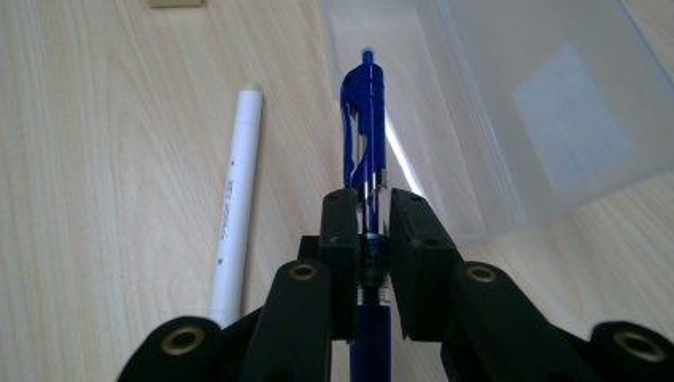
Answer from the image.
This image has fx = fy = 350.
depth reading for the spot at (x=288, y=234) - 16.7 centimeters.
the blue pen at (x=364, y=126) range from camera - 10.8 centimeters.
depth reading for the white pen at (x=237, y=191) - 16.1 centimeters.
the spot at (x=132, y=284) depth value - 15.1 centimeters.
